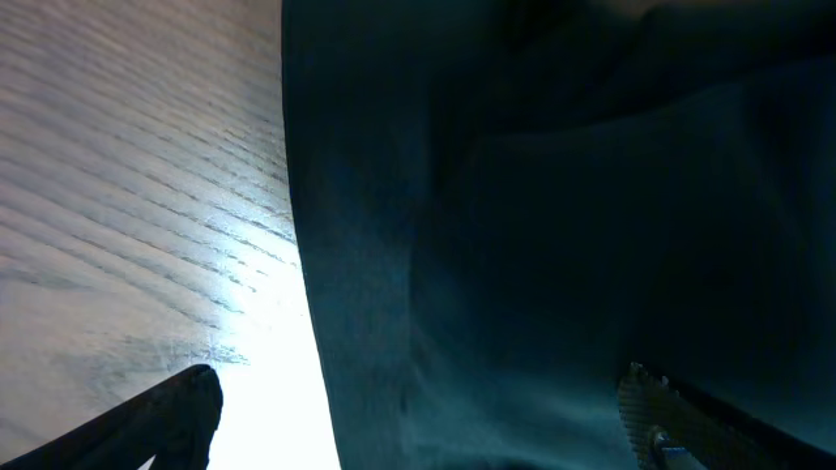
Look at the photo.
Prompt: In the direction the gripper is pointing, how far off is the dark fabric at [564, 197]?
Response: About 53mm.

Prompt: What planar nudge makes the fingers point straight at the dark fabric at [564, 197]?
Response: Right by 46mm, up by 25mm.

